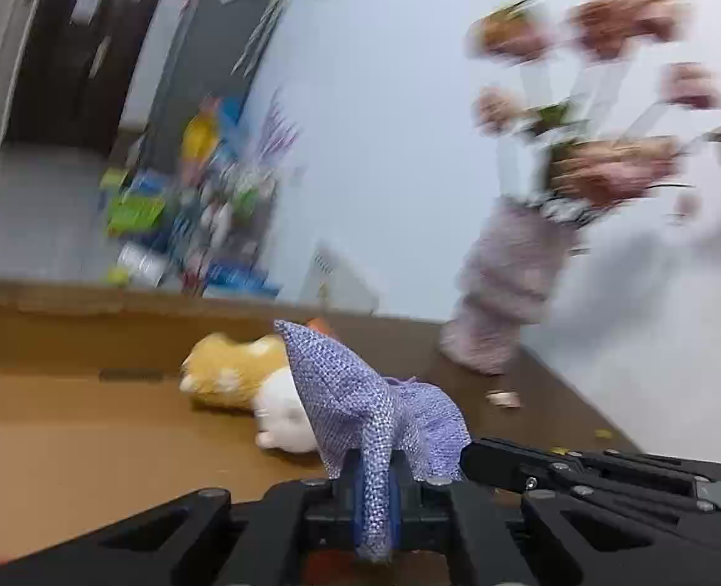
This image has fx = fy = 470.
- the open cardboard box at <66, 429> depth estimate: 0.28 metres
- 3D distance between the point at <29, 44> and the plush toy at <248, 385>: 4.61 metres
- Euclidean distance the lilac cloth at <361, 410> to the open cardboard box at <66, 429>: 0.26 metres
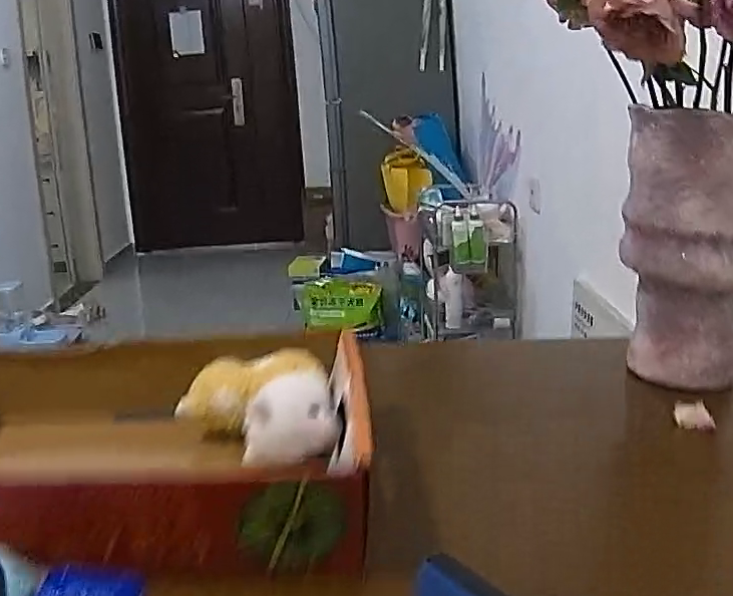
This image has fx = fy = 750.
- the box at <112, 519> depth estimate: 0.35 metres
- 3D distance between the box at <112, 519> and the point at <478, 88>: 2.46 metres
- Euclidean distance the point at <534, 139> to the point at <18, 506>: 1.79 metres
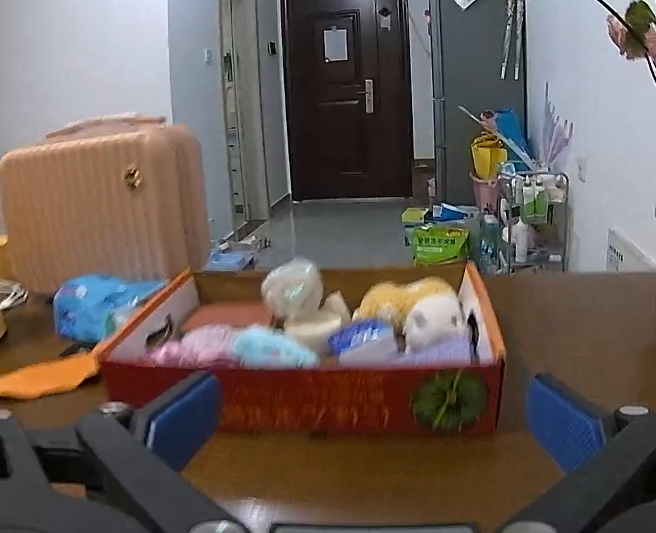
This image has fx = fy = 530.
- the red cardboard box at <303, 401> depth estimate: 0.39 metres
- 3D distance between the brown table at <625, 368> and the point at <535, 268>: 1.75 metres
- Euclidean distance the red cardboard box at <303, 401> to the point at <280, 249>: 3.25 metres
